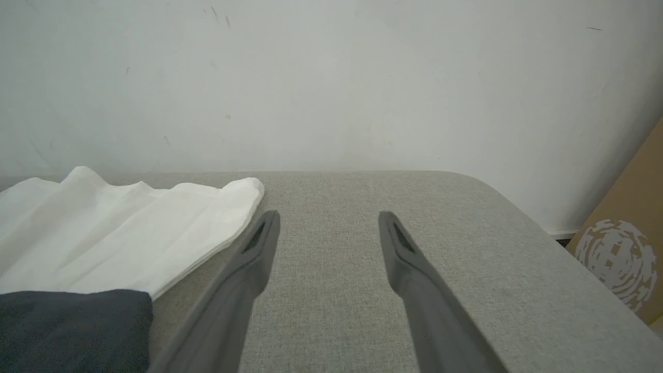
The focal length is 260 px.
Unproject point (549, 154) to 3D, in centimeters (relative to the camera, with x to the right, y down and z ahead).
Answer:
(49.3, -7.1, 55.1)

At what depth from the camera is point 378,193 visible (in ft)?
1.087

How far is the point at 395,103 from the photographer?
1.570 ft

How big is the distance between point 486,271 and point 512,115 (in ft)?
1.370

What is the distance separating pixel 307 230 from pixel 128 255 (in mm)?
157

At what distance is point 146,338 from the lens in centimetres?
14.6

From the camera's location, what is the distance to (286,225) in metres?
0.262

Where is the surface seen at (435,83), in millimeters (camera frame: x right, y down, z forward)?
(195, -189, 460)

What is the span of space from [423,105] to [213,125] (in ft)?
1.322

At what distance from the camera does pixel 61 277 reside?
0.622ft

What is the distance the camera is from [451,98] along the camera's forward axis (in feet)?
1.563

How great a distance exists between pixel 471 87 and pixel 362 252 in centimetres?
41.1

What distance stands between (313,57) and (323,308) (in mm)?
391

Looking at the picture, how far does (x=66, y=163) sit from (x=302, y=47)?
1.796ft

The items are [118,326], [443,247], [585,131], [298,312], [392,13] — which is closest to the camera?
[118,326]

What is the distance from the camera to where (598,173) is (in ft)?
1.927

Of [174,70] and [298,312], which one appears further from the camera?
[174,70]

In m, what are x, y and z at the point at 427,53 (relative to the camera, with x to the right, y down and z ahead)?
(0.169, -0.229, 0.432)

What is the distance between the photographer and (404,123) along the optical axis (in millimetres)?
501

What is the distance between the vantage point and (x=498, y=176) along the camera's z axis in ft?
1.901

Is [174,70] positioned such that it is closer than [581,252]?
Yes

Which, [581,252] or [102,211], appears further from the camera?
[581,252]

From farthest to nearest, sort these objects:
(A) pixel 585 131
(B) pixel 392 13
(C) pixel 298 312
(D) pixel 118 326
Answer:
(A) pixel 585 131 > (B) pixel 392 13 > (C) pixel 298 312 > (D) pixel 118 326
